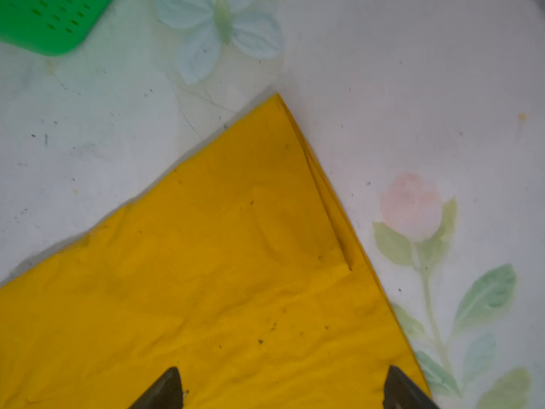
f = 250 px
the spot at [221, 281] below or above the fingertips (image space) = above
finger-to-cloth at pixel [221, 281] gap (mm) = 125
